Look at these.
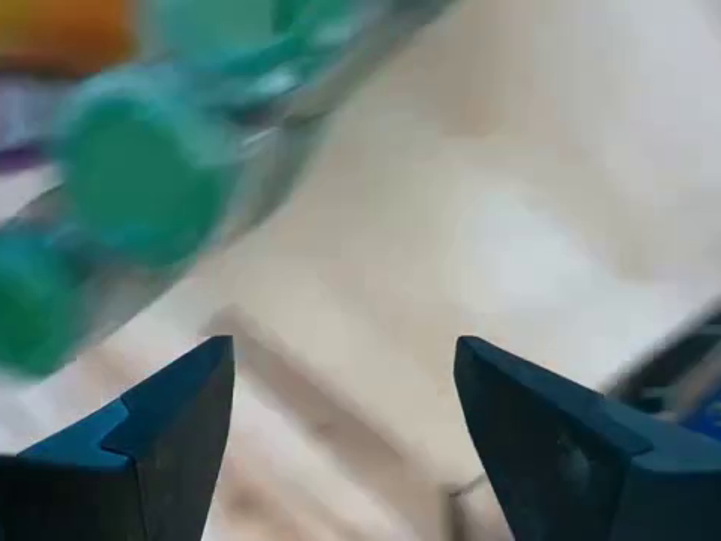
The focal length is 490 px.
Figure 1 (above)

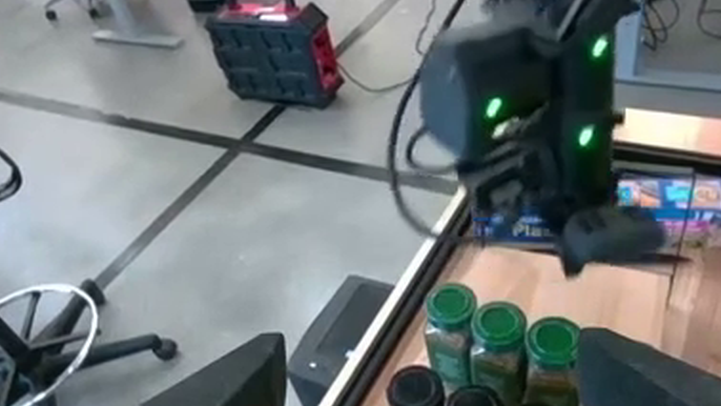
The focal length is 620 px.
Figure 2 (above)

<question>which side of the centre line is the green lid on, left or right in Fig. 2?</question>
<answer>right</answer>
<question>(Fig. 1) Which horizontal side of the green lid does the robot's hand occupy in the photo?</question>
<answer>right</answer>
